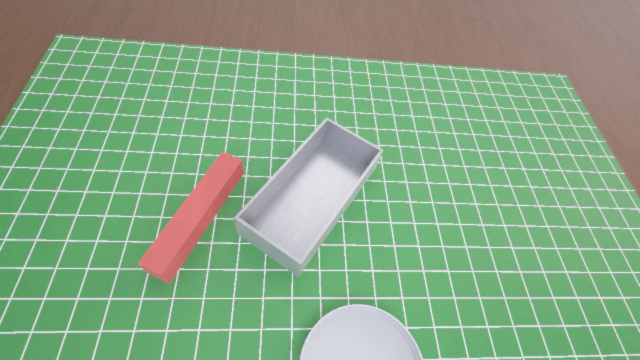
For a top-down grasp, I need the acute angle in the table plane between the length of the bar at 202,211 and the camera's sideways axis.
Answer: 67 degrees
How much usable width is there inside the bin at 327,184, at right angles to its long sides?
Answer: 6 centimeters
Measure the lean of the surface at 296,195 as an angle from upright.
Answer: 90 degrees
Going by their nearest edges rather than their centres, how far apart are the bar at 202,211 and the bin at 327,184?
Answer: 3 centimeters
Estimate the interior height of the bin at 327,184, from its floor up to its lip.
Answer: 3 centimeters
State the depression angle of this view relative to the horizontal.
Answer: 57 degrees
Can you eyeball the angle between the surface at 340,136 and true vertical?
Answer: 0 degrees
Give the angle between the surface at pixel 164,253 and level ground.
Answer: 0 degrees
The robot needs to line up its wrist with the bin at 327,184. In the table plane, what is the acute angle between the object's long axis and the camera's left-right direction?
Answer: 57 degrees
